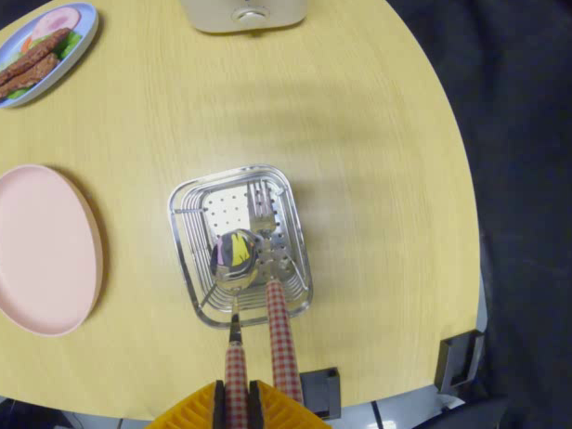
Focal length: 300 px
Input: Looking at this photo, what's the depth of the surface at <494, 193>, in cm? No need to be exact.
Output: 65 centimeters
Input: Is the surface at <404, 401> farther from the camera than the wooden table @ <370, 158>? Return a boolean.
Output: true
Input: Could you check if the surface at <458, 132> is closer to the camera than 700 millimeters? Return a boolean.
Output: true
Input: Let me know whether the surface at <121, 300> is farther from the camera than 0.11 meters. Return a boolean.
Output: true
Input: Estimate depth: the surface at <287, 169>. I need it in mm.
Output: 278 millimeters
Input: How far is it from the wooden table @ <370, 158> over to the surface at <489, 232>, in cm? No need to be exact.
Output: 65 centimeters
